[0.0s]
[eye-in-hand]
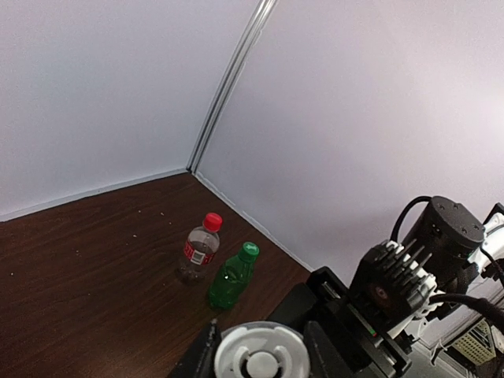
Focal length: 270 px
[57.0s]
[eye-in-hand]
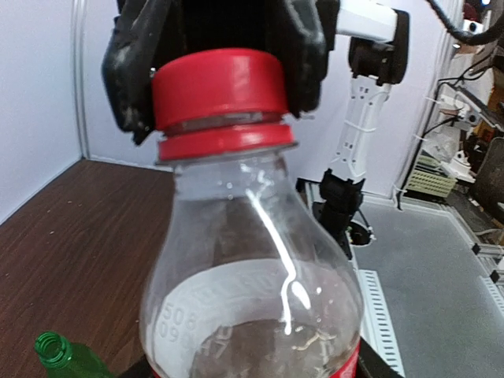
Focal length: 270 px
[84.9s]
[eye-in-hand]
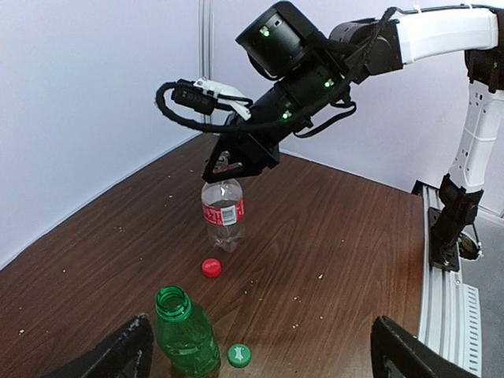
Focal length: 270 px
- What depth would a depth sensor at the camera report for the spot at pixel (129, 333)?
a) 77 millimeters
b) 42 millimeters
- a) 77 millimeters
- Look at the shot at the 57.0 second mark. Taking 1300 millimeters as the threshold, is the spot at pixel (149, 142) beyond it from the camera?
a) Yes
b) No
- b) No
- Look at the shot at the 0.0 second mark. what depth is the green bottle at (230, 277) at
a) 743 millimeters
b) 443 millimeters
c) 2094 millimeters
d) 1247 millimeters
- b) 443 millimeters
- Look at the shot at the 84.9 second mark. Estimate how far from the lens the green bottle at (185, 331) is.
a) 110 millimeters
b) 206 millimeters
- b) 206 millimeters
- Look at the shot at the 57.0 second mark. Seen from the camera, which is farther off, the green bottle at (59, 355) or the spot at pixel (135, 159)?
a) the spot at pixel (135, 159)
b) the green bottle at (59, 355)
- a) the spot at pixel (135, 159)
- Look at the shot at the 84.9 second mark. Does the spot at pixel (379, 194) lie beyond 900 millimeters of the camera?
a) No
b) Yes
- a) No
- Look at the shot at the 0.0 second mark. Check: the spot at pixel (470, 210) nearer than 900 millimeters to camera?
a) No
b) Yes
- b) Yes
